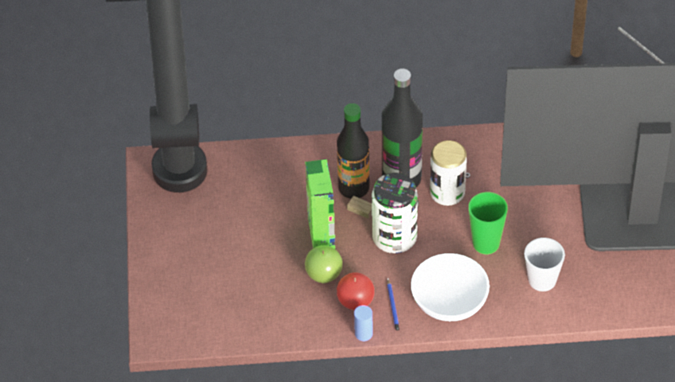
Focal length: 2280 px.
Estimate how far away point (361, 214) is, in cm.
429.8
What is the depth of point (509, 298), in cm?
418.0
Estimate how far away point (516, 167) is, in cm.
416.5
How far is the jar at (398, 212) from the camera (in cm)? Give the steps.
Physical span ≈ 8.0 cm
Edges: (372, 212), (416, 212)
Span in pixels = 416 - 372 = 44 px
Distance = focal length * physical span / span in pixels = 2280 * 8.0 / 44 = 414.5 cm
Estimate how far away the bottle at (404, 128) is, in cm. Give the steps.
Physical span ≈ 7.5 cm
Edges: (381, 128), (422, 128)
Span in pixels = 422 - 381 = 41 px
Distance = focal length * physical span / span in pixels = 2280 * 7.5 / 41 = 417.1 cm
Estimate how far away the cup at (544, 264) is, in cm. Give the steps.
Physical span ≈ 9.7 cm
Edges: (544, 238), (544, 290)
Span in pixels = 290 - 238 = 52 px
Distance = focal length * physical span / span in pixels = 2280 * 9.7 / 52 = 425.3 cm
